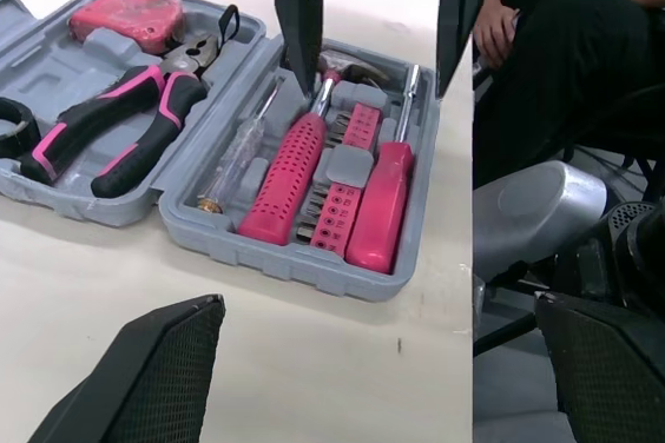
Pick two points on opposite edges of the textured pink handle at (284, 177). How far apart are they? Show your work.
Actual size ≈ 2.2 cm
Edge pixels: (269, 169), (307, 189)
Apparent size = √((307 − 269)² + (189 − 169)²) = 43 px
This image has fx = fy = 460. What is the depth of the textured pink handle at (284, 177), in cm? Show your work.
Depth = focal length × actual size / apparent size = 460 × 2.2 / 43 = 23.5 cm
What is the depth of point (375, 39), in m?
0.39
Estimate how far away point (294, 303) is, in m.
0.21
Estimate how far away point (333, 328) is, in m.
0.21
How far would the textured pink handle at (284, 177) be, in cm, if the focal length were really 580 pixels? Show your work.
Depth = focal length × actual size / apparent size = 580 × 2.2 / 43 = 29.7 cm
